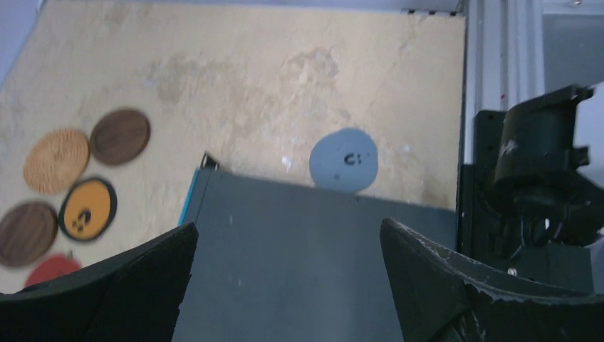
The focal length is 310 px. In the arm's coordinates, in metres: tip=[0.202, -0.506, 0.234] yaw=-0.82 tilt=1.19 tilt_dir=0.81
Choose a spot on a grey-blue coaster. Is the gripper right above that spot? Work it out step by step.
Grey-blue coaster: at (342, 162)
Going straight down, the gripper lands at: (324, 258)
Offset right in the picture ≈ 0.021 m
Offset up in the picture ≈ 0.118 m
Picture right, in the arm's axes = (cos(yaw), sin(yaw)) = (cos(-0.82), sin(-0.82)) = (0.682, -0.731)
Picture up, in the arm's axes = (-sin(yaw), cos(yaw)) = (0.731, 0.682)
Move = offset right × picture right + offset up × picture up = 0.021 × (0.682, -0.731) + 0.118 × (0.731, 0.682) = (0.101, 0.065) m
New position = tip + move = (0.202, -0.506) + (0.101, 0.065) = (0.303, -0.441) m
Distance to move = √(0.101² + 0.065²) = 0.120 m
Lined up (within 0.02 m)? 0.120 ≥ 0.02, so no
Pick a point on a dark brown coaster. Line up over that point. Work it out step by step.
Dark brown coaster: at (120, 135)
Going straight down, the gripper lands at: (324, 258)
Offset right in the picture ≈ -0.287 m
Offset up in the picture ≈ 0.172 m
Picture right, in the arm's axes = (cos(yaw), sin(yaw)) = (cos(-0.82), sin(-0.82)) = (0.682, -0.731)
Picture up, in the arm's axes = (-sin(yaw), cos(yaw)) = (0.731, 0.682)
Move = offset right × picture right + offset up × picture up = -0.287 × (0.682, -0.731) + 0.172 × (0.731, 0.682) = (-0.070, 0.327) m
New position = tip + move = (0.202, -0.506) + (-0.070, 0.327) = (0.132, -0.179) m
Distance to move = √((-0.070)² + 0.327²) = 0.334 m
Lined up before moving (within 0.02 m)? 0.334 ≥ 0.02, so no
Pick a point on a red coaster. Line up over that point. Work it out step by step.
Red coaster: at (59, 265)
Going straight down, the gripper lands at: (324, 258)
Offset right in the picture ≈ -0.342 m
Offset up in the picture ≈ -0.003 m
Picture right, in the arm's axes = (cos(yaw), sin(yaw)) = (cos(-0.82), sin(-0.82)) = (0.682, -0.731)
Picture up, in the arm's axes = (-sin(yaw), cos(yaw)) = (0.731, 0.682)
Move = offset right × picture right + offset up × picture up = -0.342 × (0.682, -0.731) + (-0.003) × (0.731, 0.682) = (-0.235, 0.248) m
New position = tip + move = (0.202, -0.506) + (-0.235, 0.248) = (-0.033, -0.258) m
Distance to move = √((-0.235)² + 0.248²) = 0.342 m
Lined up before moving (within 0.02 m)? 0.342 ≥ 0.02, so no
